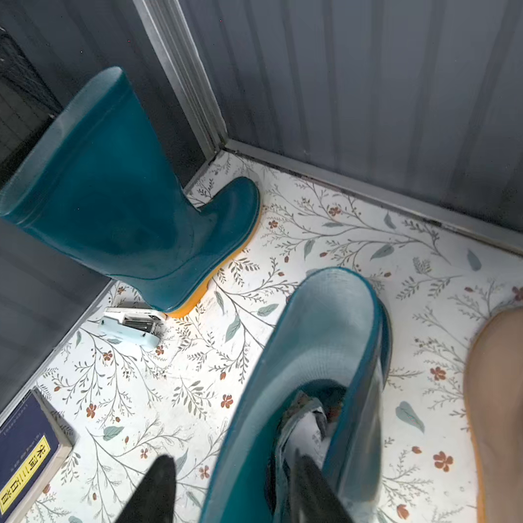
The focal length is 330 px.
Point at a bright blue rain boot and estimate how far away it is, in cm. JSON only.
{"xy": [93, 194], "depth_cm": 31.1}
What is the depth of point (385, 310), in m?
0.398
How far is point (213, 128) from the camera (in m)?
0.632
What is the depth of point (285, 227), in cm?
50.0
